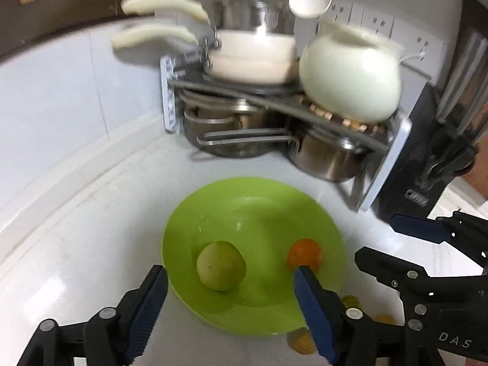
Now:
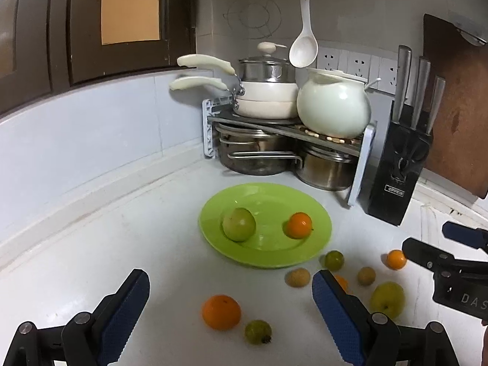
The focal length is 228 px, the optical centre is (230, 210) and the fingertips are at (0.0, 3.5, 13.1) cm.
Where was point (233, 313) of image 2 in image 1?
out of view
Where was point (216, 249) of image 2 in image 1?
[193, 311]
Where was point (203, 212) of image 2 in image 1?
[167, 238]
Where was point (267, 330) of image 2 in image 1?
out of view
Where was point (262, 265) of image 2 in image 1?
[258, 331]
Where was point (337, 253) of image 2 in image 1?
[355, 299]
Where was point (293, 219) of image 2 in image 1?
[296, 248]
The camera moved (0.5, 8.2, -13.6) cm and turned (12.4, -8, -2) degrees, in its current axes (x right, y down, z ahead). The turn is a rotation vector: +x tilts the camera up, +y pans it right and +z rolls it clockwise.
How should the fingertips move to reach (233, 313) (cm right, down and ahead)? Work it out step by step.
Match in image 1: out of view, so can't triangulate
Depth: about 22.4 cm
Right of the camera: about 0.3 cm
Down from the camera: about 10.9 cm
From the fingertips = (right, down, depth) - fingertips = (0.3, 10.9, 22.4) - (0.0, 3.5, 13.1) = (0.3, 7.4, 9.3) cm
Between the fingers? no
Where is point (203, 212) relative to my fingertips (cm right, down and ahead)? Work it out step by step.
Match in image 1: (167, 238)
Lens distortion: small
Without the rotation = (167, 238) rotated by (-12.4, 8, 2) degrees = (196, 287)
Disparity in y = 287 - 212 = 75 px
Pixels from centre = 287 - 210 = 77 px
Depth = (focal length * move down - pixels from centre * move ahead) / disparity = (228 * 8.2 - 77 * (-13.6)) / 75 = (1869.6 - (-1047.2)) / 75 = 2916.8 / 75 = 38.9 cm
Right of the camera = (x - centre x) * depth / focal length = (203 - 230) * 38.9 / 228 = -4.6 cm
Down from the camera = (y - centre y) * depth / focal length = (212 - 210) * 38.9 / 228 = 0.3 cm
From the fingertips = (right, down, depth) - fingertips = (-4.6, 0.3, 38.9) - (0.0, 3.5, 13.1) = (-4.6, -3.2, 25.8) cm
Between the fingers? no
